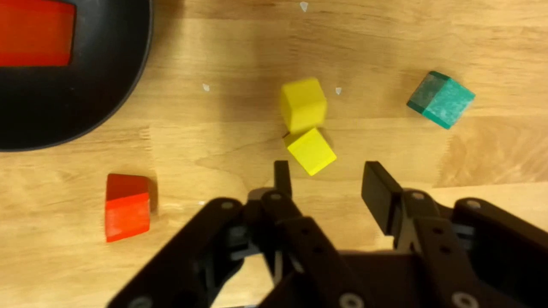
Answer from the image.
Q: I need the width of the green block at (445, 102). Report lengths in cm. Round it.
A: Approximately 4 centimetres.
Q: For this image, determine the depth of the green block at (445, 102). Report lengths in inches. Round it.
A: Around 10 inches.
